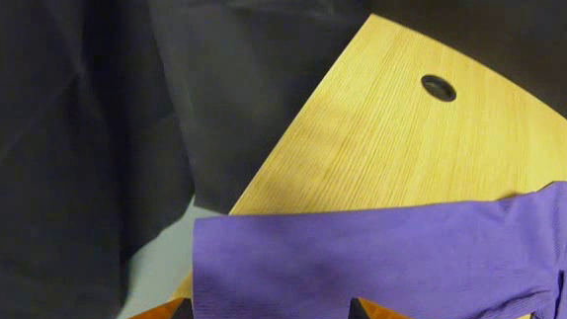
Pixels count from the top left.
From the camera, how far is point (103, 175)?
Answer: ~496 mm
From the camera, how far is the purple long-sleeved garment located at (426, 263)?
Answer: ~234 mm
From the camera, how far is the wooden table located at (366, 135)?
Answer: ~310 mm
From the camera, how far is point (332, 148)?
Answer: ~295 mm
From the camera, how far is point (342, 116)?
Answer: ~322 mm
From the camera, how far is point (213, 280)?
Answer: ~206 mm
